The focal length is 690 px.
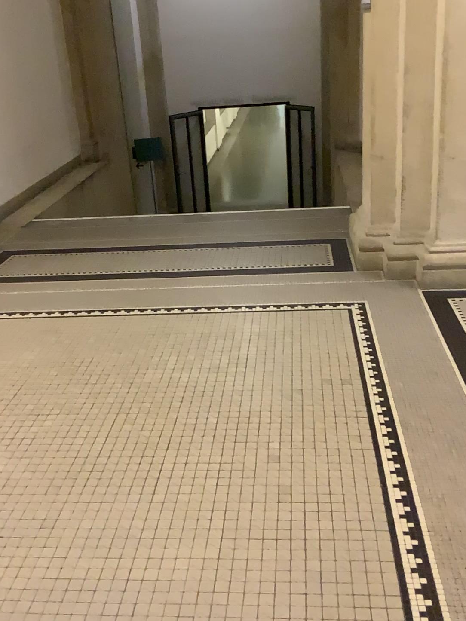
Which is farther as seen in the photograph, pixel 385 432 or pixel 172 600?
pixel 385 432

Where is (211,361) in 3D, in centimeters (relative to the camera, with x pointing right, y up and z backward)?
(-11, -25, -340)

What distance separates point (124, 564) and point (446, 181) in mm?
2800

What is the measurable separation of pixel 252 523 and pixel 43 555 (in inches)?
26.7

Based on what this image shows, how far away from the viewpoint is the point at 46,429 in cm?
292

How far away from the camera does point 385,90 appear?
13.4 feet

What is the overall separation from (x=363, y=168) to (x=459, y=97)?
88cm

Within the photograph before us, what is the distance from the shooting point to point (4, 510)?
2.45 m

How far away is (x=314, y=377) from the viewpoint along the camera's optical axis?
317 cm

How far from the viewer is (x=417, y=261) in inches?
164

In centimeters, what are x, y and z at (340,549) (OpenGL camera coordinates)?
(33, -73, -217)

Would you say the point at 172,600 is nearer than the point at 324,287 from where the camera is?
Yes

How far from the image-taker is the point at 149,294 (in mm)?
4285

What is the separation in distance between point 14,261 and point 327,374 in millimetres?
2772

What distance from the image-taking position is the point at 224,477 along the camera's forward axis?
254 cm

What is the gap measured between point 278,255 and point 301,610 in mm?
3031

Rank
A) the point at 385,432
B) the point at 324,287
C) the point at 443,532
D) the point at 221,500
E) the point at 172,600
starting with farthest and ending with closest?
the point at 324,287 → the point at 385,432 → the point at 221,500 → the point at 443,532 → the point at 172,600

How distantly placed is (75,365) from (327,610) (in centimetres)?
192

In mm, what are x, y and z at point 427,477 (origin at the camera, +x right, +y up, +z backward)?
(682, -586, -2451)

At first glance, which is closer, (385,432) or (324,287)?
(385,432)

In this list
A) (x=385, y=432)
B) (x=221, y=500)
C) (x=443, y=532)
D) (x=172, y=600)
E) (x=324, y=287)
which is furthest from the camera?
(x=324, y=287)

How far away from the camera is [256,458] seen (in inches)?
104

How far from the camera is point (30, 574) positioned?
7.08ft
